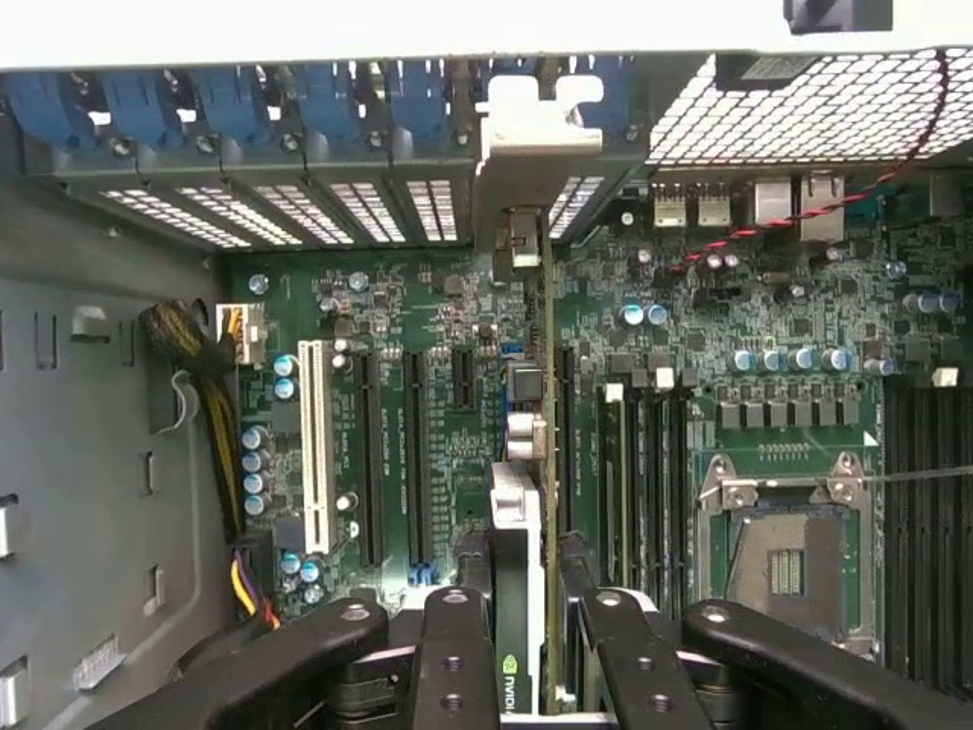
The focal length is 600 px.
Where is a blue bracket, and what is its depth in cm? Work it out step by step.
Position in the image: (140, 99)
Opposite edges: (113, 117), (172, 99)
Size in pixels = √((172 - 113)² + (117 - 99)²) = 62 px
True size ≈ 1.3 cm
Depth = focal length · true size / size in pixels = 600 · 1.3 / 62 = 12.6 cm
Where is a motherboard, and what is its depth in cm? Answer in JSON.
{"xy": [724, 371], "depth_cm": 25.3}
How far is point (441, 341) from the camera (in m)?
0.251
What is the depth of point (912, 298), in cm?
25.1
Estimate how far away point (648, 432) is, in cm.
25.0
